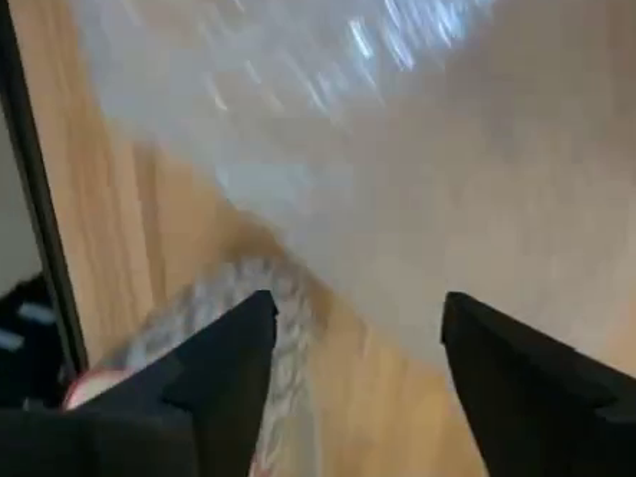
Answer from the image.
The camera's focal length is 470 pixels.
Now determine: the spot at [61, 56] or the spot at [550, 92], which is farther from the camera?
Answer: spot at [61, 56]
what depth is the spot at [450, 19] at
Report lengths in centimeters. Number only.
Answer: 14.5
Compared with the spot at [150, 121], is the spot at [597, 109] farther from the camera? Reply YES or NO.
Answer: NO
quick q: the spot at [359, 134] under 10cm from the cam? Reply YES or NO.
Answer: NO
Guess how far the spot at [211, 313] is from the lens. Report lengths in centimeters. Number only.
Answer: 20.9
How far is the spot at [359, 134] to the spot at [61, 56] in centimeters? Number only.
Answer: 12.7
